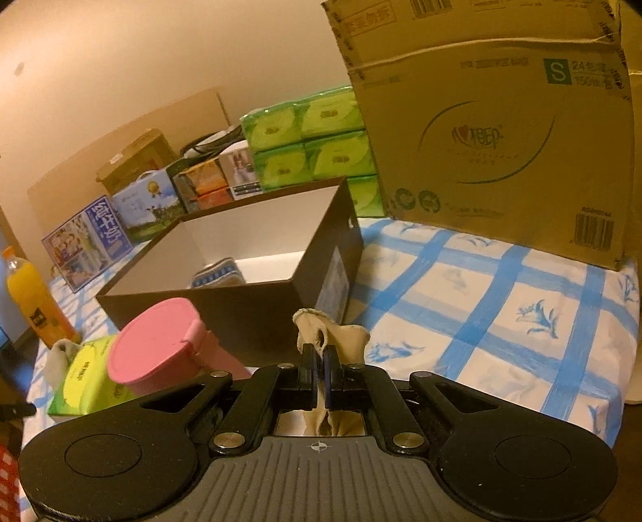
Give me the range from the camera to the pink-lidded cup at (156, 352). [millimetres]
187 millimetres
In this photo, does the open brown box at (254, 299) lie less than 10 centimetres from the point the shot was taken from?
No
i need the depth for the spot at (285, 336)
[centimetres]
27.9 centimetres
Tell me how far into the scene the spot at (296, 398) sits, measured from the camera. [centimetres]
9.5 centimetres
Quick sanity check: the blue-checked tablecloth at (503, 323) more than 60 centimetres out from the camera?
No
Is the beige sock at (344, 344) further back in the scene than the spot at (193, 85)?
No
